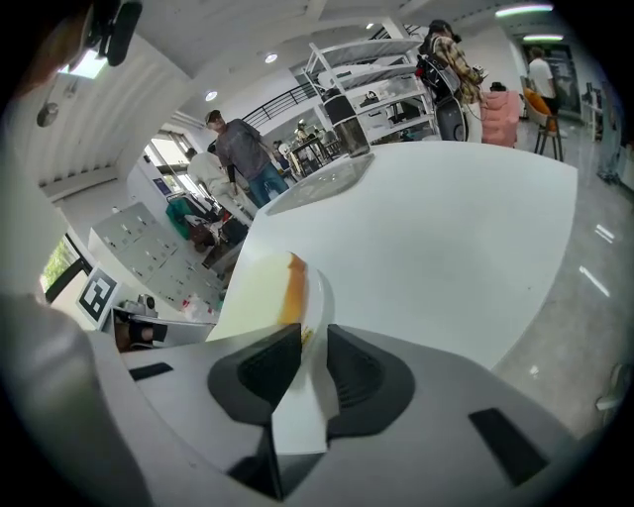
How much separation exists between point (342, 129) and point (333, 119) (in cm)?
4.7

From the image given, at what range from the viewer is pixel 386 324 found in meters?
0.09

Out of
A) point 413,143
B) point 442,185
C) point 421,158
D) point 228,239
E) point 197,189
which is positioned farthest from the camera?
point 197,189

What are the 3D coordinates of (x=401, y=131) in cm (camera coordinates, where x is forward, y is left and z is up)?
(176.1, -131.6, 185.8)

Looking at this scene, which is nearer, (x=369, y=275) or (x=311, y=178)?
(x=369, y=275)

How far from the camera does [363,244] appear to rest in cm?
16.6

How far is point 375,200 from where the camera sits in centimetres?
21.8

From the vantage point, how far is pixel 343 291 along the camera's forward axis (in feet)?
0.44

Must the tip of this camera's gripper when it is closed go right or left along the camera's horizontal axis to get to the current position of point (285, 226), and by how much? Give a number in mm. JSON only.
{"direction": "left", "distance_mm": 64}

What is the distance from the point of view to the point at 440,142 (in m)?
0.26

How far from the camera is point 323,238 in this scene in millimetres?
219

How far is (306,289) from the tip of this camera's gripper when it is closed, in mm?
34

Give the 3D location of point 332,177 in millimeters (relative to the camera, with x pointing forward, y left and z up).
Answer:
(418, -47, 219)

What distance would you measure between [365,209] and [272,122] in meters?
7.22

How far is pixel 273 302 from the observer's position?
4.91 inches

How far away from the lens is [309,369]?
96 mm

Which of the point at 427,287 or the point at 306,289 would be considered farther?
the point at 306,289

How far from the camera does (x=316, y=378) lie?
0.292 ft

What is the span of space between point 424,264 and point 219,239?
3450mm

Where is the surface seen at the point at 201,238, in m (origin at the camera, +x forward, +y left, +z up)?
(2.392, 2.142, 0.245)

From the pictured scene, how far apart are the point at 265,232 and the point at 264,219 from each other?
141 mm

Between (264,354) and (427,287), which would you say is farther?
(427,287)

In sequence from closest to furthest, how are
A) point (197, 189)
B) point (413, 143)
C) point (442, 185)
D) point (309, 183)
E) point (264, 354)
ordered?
point (264, 354) → point (442, 185) → point (413, 143) → point (309, 183) → point (197, 189)

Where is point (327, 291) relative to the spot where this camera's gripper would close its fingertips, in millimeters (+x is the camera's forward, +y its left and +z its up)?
(38, -18, 13)

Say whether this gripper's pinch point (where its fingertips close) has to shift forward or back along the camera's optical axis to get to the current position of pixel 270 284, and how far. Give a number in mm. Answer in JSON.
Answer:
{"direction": "forward", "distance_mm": 31}

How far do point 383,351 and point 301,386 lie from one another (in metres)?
0.07

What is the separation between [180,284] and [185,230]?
1335mm
